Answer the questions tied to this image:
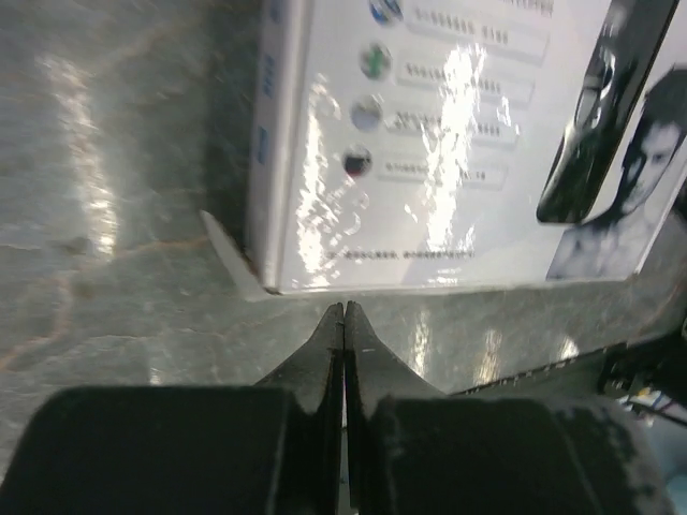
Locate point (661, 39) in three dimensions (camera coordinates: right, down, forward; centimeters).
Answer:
(16.3, -11.5, 21.7)

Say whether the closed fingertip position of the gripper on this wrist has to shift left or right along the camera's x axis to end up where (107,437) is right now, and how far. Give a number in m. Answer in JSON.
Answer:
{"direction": "left", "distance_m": 0.017}

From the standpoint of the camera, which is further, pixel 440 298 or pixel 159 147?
pixel 440 298

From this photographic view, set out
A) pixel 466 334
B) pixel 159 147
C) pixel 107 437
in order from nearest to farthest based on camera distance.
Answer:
pixel 107 437 → pixel 159 147 → pixel 466 334

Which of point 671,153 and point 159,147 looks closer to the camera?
point 159,147

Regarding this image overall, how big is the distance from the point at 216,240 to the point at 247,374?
101mm

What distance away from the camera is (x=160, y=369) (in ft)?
0.845

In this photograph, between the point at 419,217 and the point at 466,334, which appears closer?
the point at 419,217

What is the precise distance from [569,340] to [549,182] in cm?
25.1

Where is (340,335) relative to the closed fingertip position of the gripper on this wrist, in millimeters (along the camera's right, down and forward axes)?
(-1, 1, -40)

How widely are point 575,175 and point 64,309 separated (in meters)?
0.288

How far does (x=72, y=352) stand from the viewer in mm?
232

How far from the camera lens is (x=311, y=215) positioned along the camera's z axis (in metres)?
0.183

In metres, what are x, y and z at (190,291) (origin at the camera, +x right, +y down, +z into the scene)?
(-0.092, 0.019, 0.243)

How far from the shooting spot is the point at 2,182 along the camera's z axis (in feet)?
0.611

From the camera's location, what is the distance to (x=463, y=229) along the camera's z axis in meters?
0.220

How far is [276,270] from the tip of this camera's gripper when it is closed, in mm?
52

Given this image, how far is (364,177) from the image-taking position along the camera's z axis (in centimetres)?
18.5

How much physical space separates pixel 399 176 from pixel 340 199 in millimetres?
30

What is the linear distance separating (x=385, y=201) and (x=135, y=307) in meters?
0.152

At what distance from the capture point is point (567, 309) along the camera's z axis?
0.394m

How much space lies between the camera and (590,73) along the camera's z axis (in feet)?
0.683

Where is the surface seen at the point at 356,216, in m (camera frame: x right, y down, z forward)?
(0.003, -0.020, 0.192)

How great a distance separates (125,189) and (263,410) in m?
0.208

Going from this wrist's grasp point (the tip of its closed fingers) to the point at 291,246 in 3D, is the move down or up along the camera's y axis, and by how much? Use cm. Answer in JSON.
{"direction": "up", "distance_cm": 2.4}

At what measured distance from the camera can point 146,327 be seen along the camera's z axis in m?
0.242

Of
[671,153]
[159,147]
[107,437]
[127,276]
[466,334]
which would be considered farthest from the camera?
[466,334]
